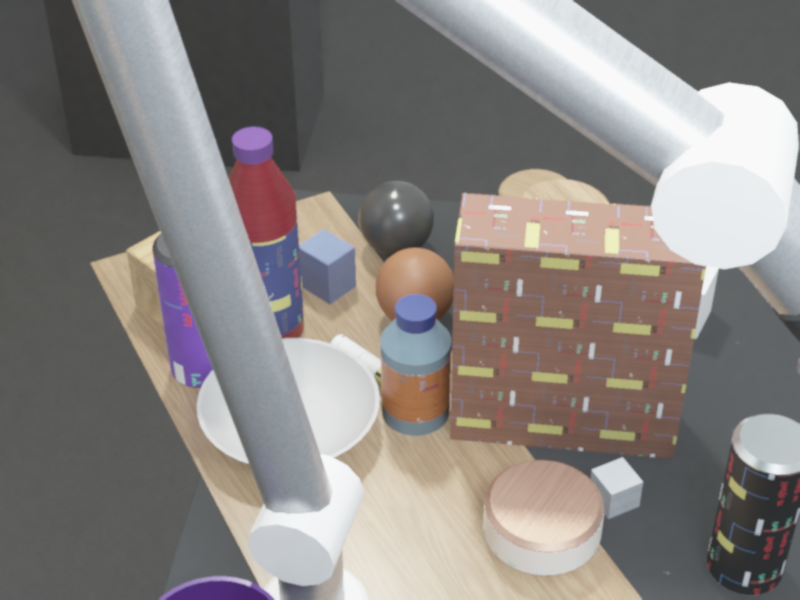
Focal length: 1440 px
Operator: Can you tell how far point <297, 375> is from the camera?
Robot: approx. 115.8cm
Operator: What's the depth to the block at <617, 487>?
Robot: approx. 104.3cm
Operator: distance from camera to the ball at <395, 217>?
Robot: approx. 123.7cm
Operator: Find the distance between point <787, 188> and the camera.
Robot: approx. 60.6cm
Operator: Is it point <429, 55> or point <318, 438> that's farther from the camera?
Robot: point <429, 55>
